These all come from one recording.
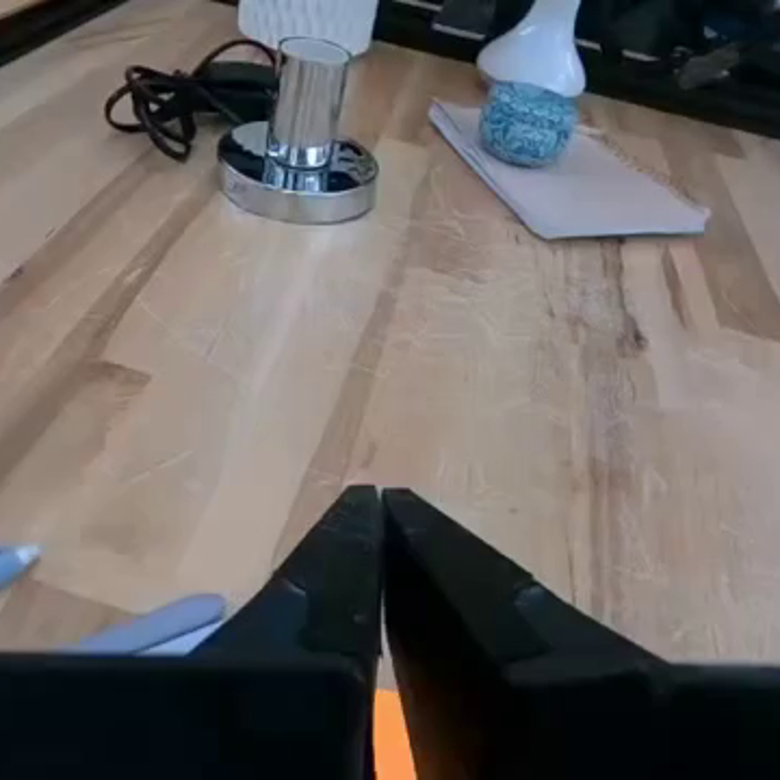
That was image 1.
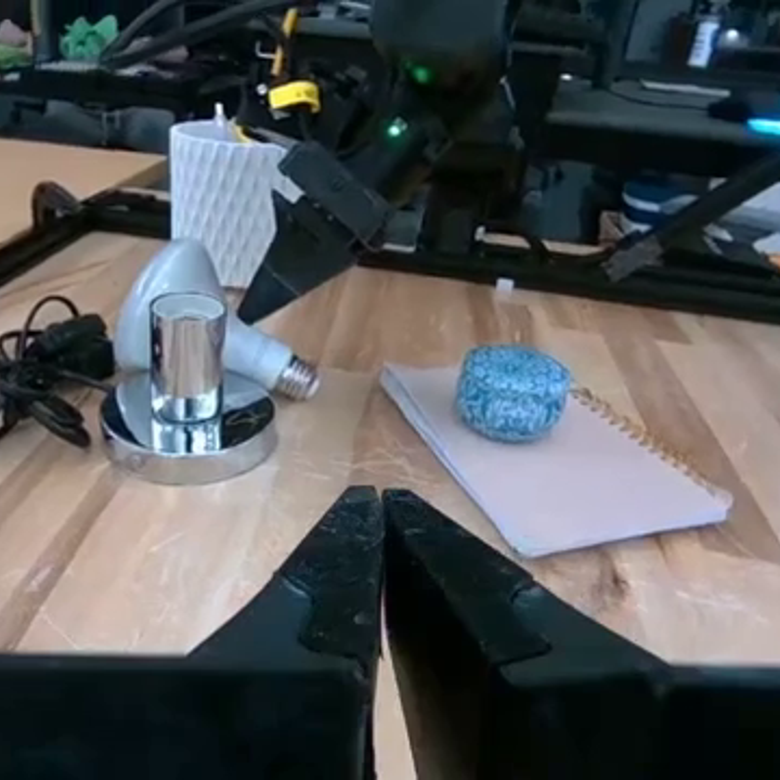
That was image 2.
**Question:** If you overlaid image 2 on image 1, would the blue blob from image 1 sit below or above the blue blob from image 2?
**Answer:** above

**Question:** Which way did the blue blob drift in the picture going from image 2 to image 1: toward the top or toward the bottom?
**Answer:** toward the top

